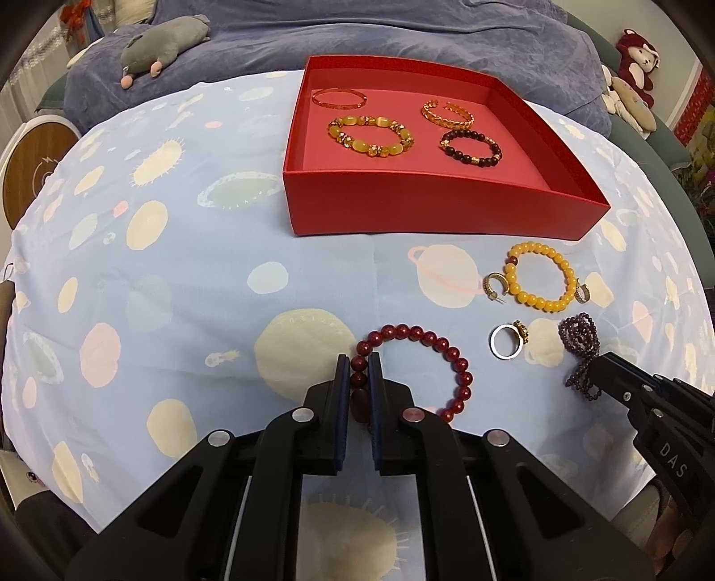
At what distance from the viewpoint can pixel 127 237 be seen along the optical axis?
15.9cm

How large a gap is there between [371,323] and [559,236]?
0.173 metres

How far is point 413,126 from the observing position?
0.772ft

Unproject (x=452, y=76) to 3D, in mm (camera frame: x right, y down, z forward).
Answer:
(119, -267, 252)

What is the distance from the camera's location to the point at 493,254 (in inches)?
6.61

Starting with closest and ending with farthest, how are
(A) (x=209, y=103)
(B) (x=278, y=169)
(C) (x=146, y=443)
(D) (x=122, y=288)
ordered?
(C) (x=146, y=443)
(D) (x=122, y=288)
(B) (x=278, y=169)
(A) (x=209, y=103)

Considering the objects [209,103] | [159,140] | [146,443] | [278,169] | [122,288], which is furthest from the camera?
[209,103]

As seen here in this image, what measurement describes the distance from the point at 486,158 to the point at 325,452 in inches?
9.93

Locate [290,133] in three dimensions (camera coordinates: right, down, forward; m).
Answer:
(-0.039, -0.089, 0.135)

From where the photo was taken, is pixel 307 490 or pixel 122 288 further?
pixel 122 288

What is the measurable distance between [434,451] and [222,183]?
217 mm

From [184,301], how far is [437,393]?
151mm

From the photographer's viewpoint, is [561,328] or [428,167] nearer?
[561,328]

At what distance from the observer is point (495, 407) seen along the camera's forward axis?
0.125 metres

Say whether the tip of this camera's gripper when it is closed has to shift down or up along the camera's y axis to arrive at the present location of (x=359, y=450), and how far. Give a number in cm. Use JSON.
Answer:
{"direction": "down", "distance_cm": 4.0}

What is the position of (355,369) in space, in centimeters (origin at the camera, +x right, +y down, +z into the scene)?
(-0.1, 3.8, 12.7)

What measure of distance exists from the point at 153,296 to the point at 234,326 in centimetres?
6.5

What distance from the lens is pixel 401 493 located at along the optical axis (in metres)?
0.104

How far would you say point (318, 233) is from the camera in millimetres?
162

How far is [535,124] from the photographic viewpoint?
208 mm

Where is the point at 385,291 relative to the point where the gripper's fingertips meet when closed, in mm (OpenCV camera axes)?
(16, -34, 21)

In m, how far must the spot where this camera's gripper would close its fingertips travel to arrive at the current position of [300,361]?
0.028

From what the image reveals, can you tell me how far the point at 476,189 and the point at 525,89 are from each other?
947 millimetres

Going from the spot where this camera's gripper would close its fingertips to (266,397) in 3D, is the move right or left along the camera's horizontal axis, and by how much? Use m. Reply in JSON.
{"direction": "left", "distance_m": 0.044}

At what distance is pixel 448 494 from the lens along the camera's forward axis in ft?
0.149

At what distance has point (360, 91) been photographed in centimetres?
26.7
